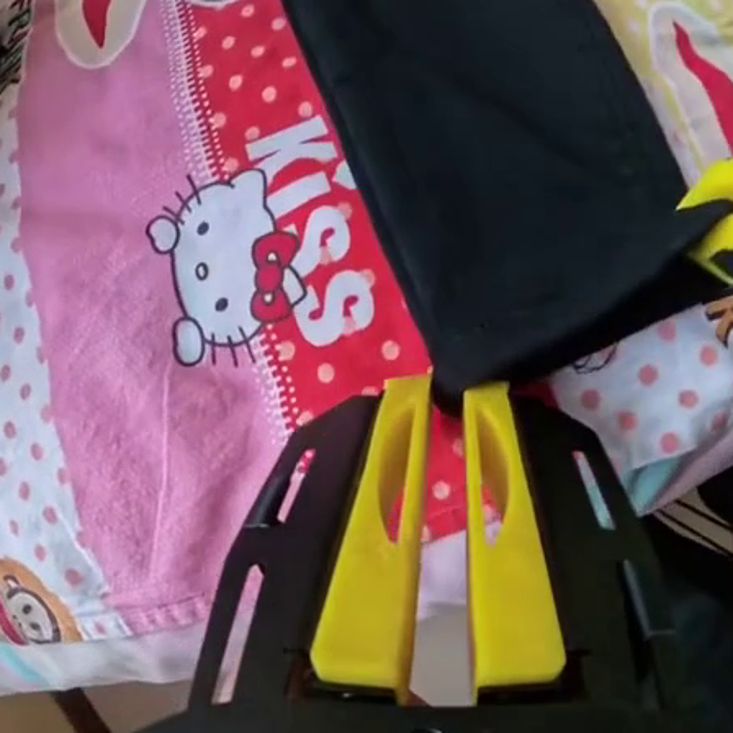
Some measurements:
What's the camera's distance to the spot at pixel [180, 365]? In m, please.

approx. 0.437 meters

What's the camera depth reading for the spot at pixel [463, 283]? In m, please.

approx. 0.393 meters

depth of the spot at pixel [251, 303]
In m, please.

approx. 0.434 meters

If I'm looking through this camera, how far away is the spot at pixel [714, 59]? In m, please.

approx. 0.380 meters

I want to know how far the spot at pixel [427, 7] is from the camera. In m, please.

approx. 0.417 meters

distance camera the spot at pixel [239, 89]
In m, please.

approx. 0.448 meters

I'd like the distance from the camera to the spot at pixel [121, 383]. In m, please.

approx. 0.433 meters

